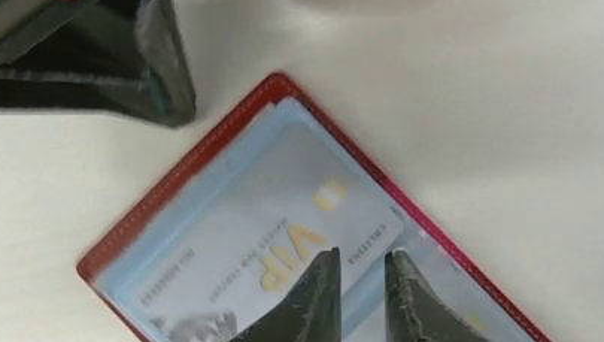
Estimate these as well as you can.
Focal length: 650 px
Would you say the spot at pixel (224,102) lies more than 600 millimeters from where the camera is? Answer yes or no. no
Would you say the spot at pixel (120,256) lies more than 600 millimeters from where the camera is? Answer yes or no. no
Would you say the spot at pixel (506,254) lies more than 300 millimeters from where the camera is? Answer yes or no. no
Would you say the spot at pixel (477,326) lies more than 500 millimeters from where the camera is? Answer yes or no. no
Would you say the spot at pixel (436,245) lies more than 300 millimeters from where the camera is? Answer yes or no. no
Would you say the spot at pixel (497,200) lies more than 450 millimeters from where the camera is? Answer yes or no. no
